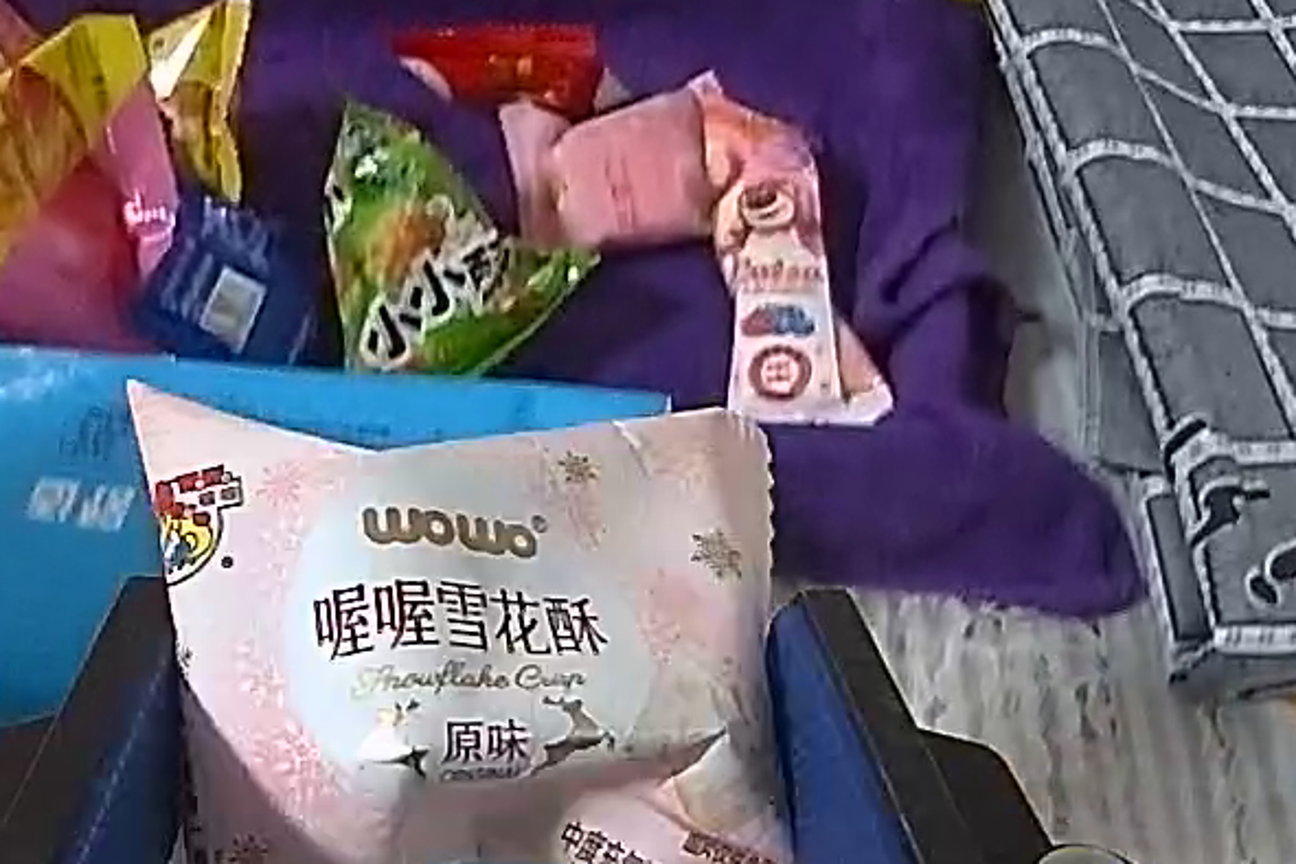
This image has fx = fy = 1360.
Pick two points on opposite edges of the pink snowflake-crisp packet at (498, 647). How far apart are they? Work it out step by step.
Real size ≈ 4.8 cm
Opposite edges: (184, 676), (765, 623)
Apparent size = √((765 − 184)² + (676 − 623)²) = 583 px
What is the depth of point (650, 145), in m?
0.36
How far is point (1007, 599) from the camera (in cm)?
27.1
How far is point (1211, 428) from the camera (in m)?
0.25
